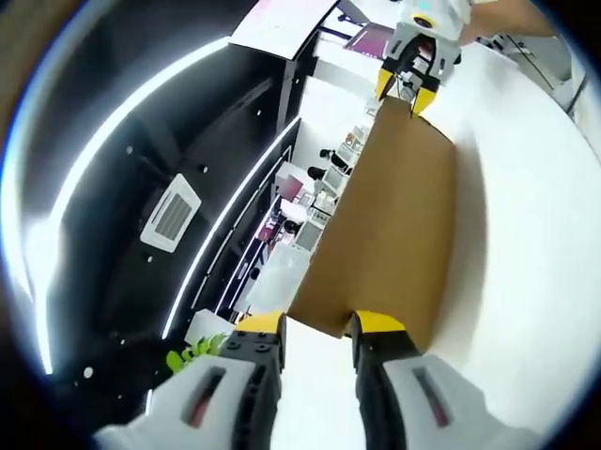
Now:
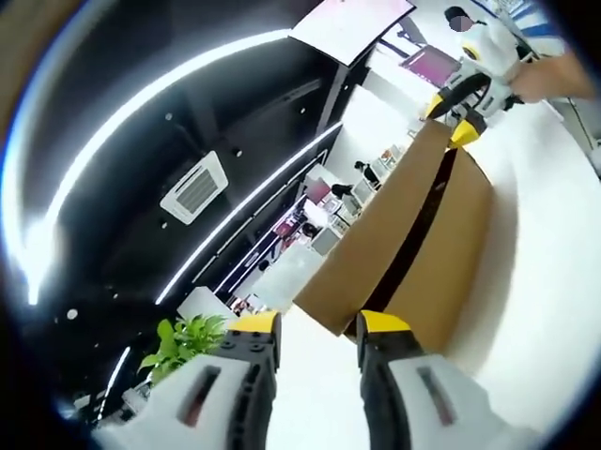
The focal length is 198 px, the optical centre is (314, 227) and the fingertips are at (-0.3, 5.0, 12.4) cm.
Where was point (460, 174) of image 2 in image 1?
[421, 143]
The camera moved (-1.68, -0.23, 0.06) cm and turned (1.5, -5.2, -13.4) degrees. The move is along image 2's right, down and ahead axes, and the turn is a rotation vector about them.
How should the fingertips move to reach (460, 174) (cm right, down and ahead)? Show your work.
Same point in image 1: (421, 143)
Lens distortion: too large to triangulate
Estimated depth ≈ 19.2 cm
Right of the camera ≈ 18.2 cm
Down from the camera ≈ -6.6 cm
Offset = (right, down, depth) - fingertips = (18.2, -6.6, 19.2) - (-0.3, 5.0, 12.4) = (18.5, -11.6, 6.8) cm
Between the fingers? no
